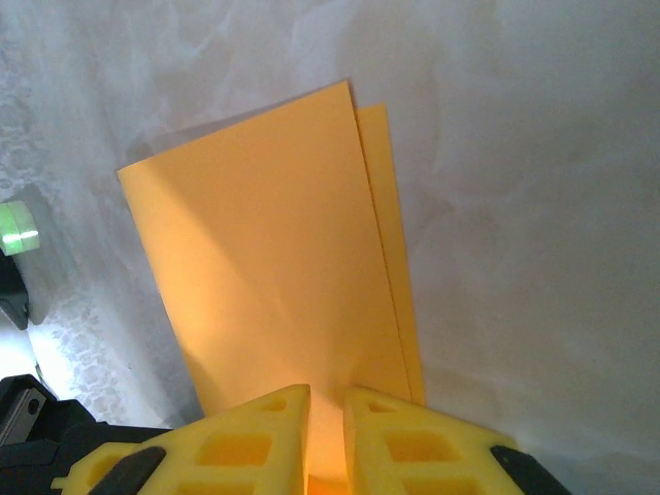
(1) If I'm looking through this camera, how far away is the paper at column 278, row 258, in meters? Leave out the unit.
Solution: 0.095
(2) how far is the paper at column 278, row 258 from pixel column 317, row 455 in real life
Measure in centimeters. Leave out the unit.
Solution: 5.6
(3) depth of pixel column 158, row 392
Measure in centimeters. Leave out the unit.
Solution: 19.8
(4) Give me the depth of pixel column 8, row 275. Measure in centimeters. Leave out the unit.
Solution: 41.1
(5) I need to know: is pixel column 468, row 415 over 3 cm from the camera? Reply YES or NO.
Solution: YES
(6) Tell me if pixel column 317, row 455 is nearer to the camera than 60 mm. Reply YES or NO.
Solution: NO
